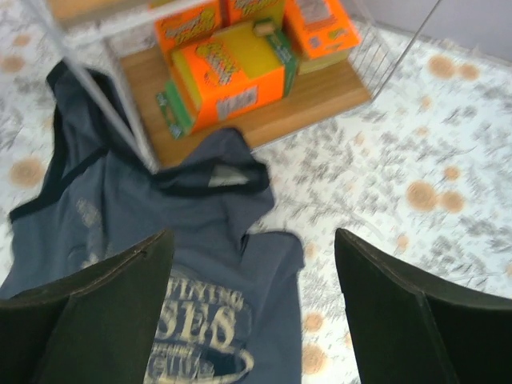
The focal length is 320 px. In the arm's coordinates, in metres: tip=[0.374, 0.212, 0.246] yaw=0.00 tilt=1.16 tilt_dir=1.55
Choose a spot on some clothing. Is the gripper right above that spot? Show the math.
Clothing: at (273, 319)
Spot straight below the gripper: (247, 265)
Error right in the image ≈ 0.028 m
Error up in the image ≈ -0.057 m
Image right, in the arm's axes = (cos(yaw), sin(yaw)) = (cos(0.00), sin(0.00)) = (1.000, 0.000)
Image up, in the arm's axes = (-sin(yaw), cos(yaw)) = (0.000, 1.000)
Move = error right × image right + error up × image up = 0.028 × (1.000, 0.000) + (-0.057) × (0.000, 1.000) = (0.028, -0.057) m
Target = tip + move = (0.374, 0.212) + (0.028, -0.057) = (0.402, 0.155) m
Length of the move = √(0.028² + (-0.057)²) = 0.064 m
Lined up (within 0.02 m)? 0.064 ≥ 0.02, so no
